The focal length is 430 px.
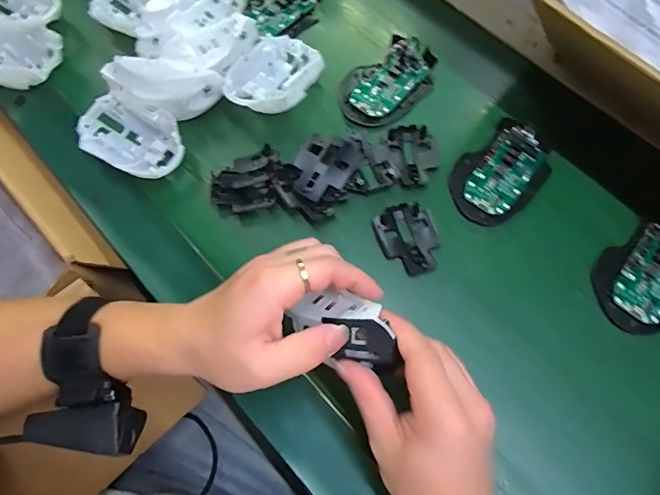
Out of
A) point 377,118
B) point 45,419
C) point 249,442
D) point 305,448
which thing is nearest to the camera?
point 45,419

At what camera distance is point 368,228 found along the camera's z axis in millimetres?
407

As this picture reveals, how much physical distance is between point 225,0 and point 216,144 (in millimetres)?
141

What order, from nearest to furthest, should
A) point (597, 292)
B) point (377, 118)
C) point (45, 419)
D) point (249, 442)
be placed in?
point (45, 419) < point (597, 292) < point (377, 118) < point (249, 442)

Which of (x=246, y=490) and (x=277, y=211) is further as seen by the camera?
(x=246, y=490)

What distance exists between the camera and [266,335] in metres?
0.265

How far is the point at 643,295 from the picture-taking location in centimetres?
36.8

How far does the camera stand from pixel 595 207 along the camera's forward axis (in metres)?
0.407

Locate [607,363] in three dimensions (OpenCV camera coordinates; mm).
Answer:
(229, 96, 358)

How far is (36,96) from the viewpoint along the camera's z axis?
45.8cm

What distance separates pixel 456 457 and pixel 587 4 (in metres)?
0.378

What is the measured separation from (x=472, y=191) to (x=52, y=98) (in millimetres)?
436

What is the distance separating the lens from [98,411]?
0.280 m

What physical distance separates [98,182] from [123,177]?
25mm

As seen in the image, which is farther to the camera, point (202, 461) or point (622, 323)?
point (202, 461)

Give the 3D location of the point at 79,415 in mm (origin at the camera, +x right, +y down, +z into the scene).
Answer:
(-163, 109, 283)

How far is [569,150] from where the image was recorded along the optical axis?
0.702 meters

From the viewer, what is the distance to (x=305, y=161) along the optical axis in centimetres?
40.4

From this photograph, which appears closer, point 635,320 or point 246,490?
point 635,320

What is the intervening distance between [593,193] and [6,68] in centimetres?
60.7

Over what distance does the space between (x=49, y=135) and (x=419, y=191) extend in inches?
14.78

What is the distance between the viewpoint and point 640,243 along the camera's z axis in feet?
1.260

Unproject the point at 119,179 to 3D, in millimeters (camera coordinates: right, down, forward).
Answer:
(-208, -67, 429)
